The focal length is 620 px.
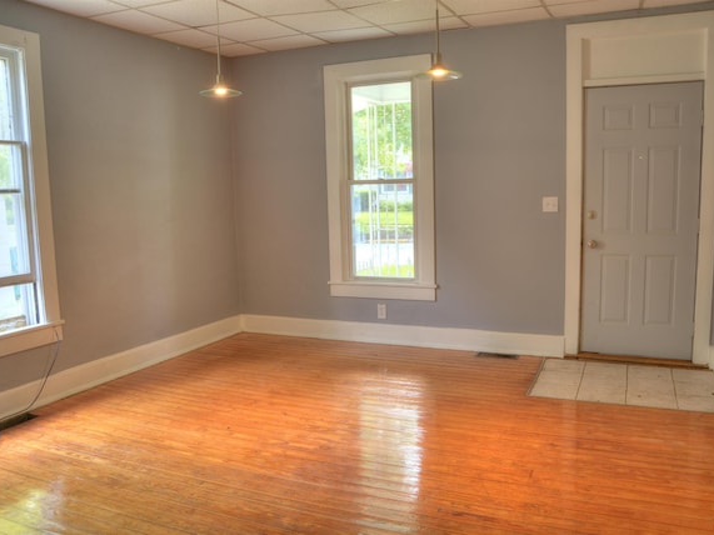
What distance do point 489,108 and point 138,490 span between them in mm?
3658

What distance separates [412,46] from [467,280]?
1.95 metres

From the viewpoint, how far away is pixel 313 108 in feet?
18.0

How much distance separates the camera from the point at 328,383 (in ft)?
14.6

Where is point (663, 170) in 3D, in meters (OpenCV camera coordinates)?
(2.20, -0.70, 4.49)

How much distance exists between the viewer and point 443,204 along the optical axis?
5.13 m

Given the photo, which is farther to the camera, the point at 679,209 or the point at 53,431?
the point at 679,209

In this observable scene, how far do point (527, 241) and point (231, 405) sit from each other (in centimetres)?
256

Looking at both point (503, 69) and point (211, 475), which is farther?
point (503, 69)

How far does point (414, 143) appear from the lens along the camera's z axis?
17.0 feet

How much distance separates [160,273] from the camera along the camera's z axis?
506 cm

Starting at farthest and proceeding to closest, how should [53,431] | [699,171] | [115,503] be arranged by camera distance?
1. [699,171]
2. [53,431]
3. [115,503]

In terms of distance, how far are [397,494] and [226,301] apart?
3427 mm

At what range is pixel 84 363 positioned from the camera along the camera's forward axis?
4416 millimetres

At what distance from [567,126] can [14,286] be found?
3987 millimetres

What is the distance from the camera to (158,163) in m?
5.00

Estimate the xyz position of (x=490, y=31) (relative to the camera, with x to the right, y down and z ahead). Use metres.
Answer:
(1.03, -1.82, 4.81)

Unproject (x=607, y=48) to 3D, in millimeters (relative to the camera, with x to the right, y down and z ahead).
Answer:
(1822, -1599, 4549)

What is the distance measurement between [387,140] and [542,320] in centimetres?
196

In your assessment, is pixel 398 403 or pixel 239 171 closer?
pixel 398 403

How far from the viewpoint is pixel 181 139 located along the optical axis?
17.2ft

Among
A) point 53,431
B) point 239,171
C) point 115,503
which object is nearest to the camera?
point 115,503

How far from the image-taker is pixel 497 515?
2.62 metres
